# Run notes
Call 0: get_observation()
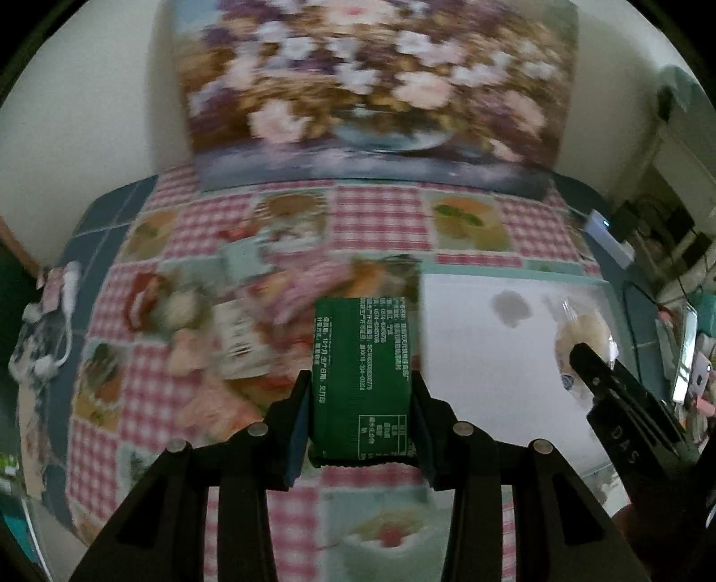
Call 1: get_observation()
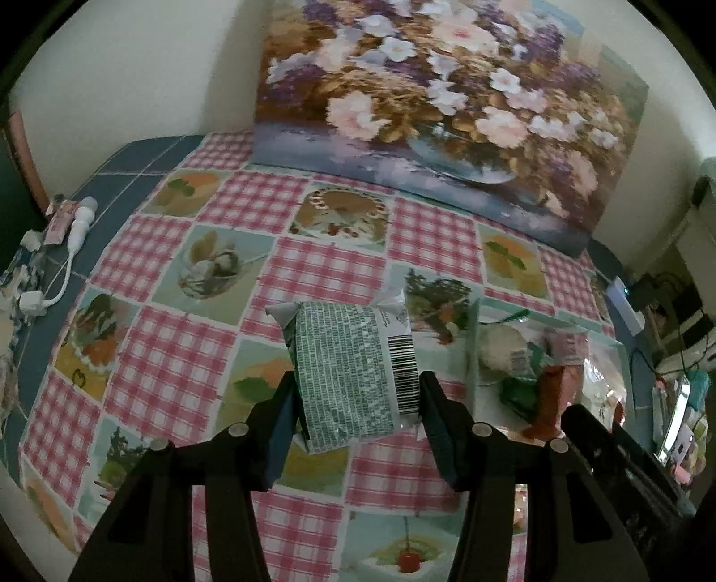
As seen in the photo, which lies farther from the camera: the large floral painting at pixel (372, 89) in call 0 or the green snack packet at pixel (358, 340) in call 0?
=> the large floral painting
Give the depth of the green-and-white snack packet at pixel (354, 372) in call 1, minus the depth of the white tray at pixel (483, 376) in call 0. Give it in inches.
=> -5.4 inches
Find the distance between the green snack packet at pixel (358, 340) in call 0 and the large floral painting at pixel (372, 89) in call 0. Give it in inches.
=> approx. 13.4 inches
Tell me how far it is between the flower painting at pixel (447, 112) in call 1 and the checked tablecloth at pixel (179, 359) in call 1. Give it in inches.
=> approx. 16.6 inches
